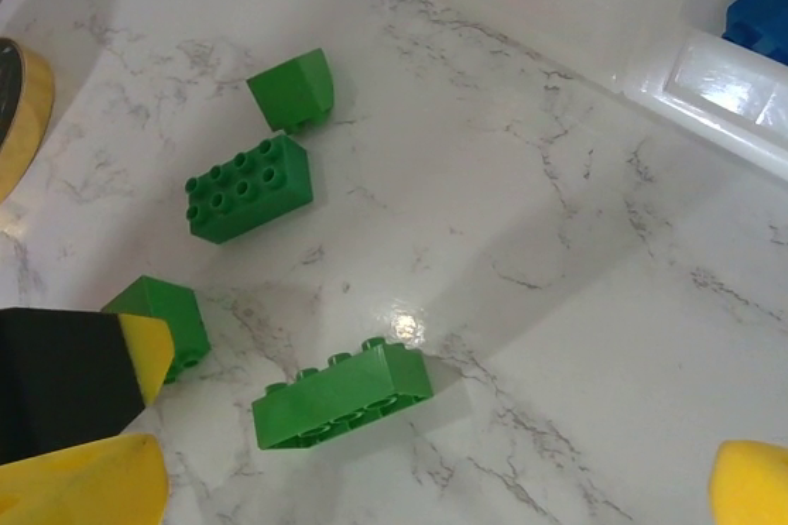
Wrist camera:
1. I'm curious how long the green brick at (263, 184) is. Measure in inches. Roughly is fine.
About 3 in.
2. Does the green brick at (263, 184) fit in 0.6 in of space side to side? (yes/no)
No.
